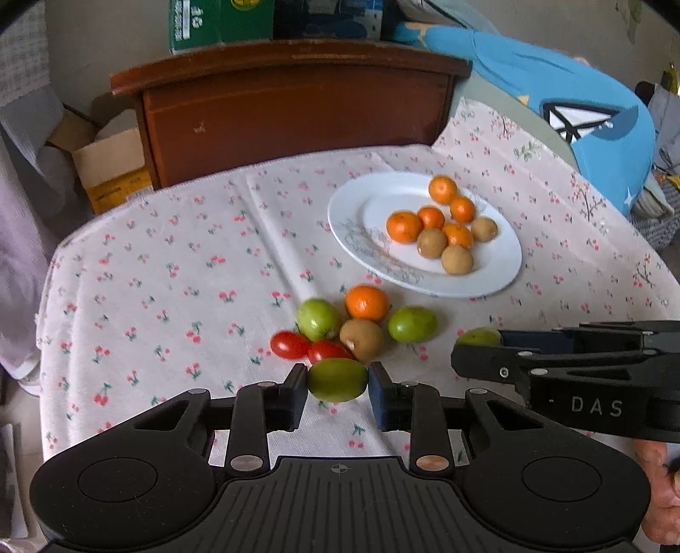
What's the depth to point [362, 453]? 17.1 cm
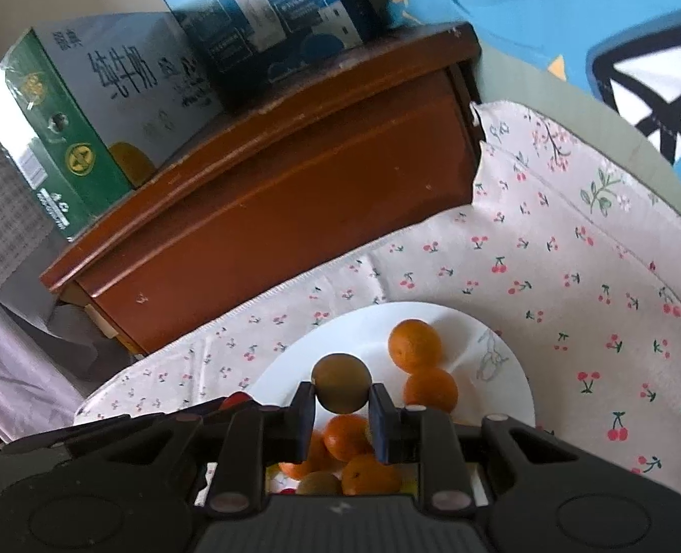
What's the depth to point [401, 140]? 31.4 cm
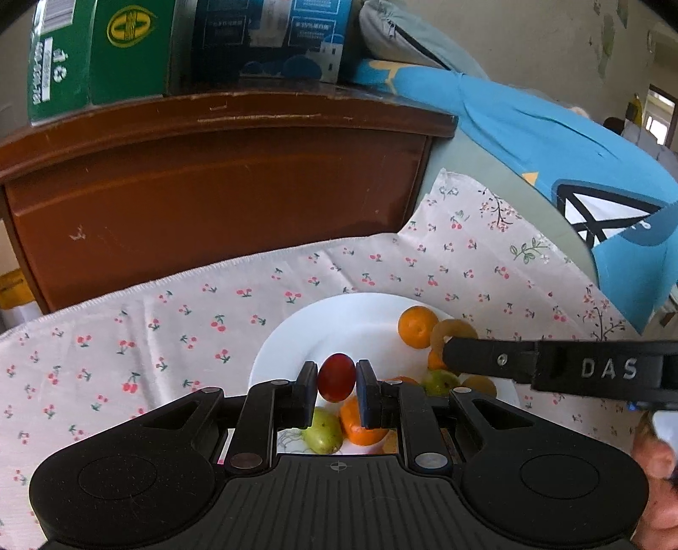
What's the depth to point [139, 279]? 25.5 cm
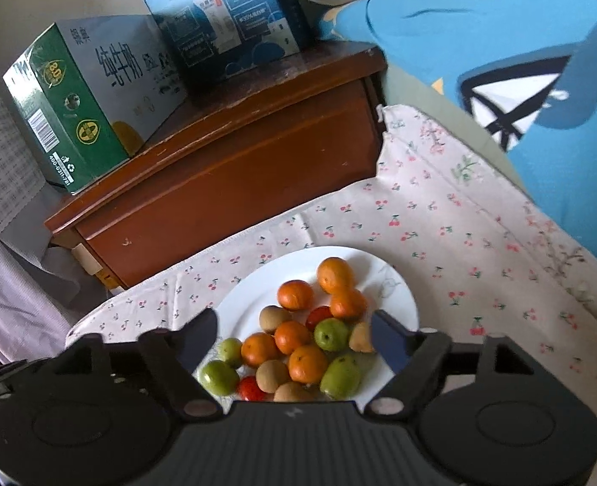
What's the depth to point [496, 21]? 12.8 cm
